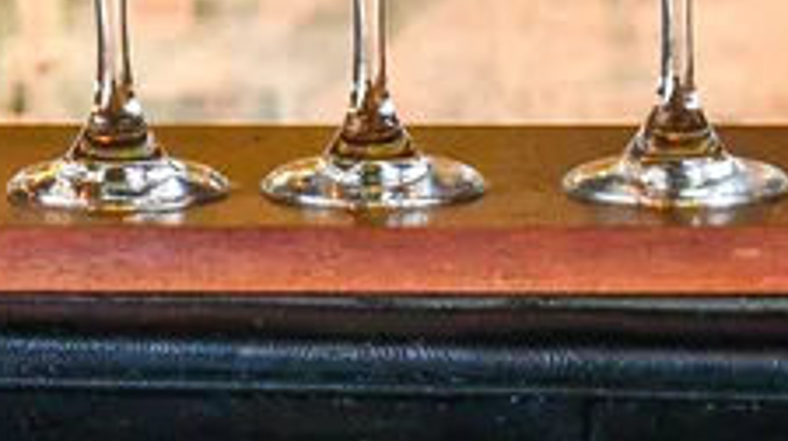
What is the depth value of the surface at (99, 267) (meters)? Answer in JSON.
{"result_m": 1.51}
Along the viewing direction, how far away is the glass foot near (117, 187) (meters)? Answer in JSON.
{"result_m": 1.56}
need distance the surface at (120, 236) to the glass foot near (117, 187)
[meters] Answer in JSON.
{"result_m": 0.05}
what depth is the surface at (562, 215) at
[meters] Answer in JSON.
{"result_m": 1.52}
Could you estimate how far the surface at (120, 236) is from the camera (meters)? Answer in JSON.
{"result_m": 1.51}
